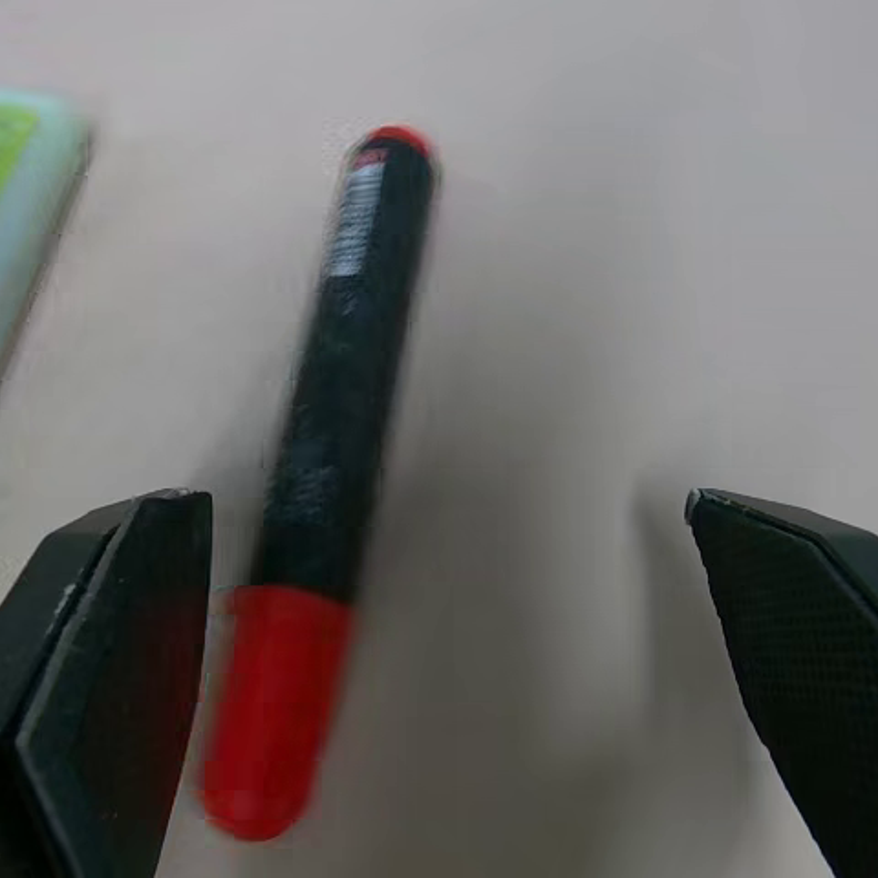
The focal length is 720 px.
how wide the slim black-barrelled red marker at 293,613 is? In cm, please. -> 1.5 centimetres or so.
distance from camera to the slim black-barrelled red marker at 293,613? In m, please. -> Maybe 0.095 metres.
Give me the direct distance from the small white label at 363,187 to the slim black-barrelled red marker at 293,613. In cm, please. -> That's roughly 7.1 centimetres.
